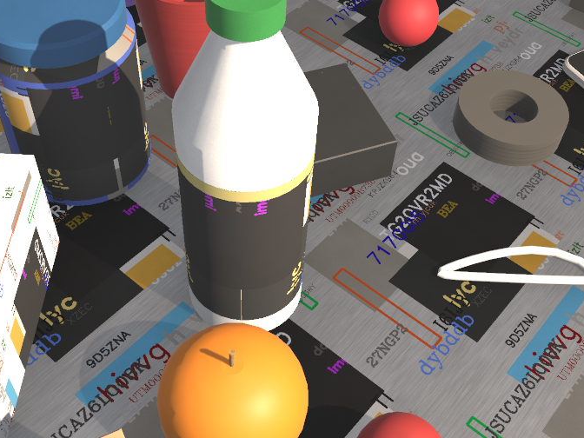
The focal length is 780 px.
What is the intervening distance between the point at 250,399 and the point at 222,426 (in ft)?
0.051

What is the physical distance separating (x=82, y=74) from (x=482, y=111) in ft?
0.834

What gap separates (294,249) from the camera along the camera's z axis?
1.228 ft

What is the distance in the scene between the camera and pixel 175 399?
33.2 centimetres

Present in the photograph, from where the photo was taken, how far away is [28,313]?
1.295 feet

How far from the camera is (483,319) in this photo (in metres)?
0.427

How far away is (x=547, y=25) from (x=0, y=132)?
0.403m

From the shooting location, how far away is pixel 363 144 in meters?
0.463

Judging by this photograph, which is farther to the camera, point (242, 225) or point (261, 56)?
point (242, 225)

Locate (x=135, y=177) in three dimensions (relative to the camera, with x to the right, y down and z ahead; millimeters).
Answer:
(-93, -24, 465)

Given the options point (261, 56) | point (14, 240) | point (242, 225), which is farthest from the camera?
point (14, 240)

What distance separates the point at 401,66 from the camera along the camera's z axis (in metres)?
0.558

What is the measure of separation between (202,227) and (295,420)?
0.094 metres

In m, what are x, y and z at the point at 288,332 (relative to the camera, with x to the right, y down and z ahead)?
(-0.002, 0.060, 0.416)

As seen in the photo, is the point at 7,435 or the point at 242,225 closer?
the point at 242,225

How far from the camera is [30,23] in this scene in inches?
15.02

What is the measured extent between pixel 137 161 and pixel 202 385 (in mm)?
175

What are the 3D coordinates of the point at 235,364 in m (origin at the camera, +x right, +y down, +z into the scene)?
(-0.024, 0.062, 0.332)

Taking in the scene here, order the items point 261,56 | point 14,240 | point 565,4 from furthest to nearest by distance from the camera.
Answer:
point 565,4 > point 14,240 > point 261,56

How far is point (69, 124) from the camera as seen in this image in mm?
407

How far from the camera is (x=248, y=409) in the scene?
12.78 inches

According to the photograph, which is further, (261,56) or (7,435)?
(7,435)

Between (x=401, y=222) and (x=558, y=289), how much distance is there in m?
0.097
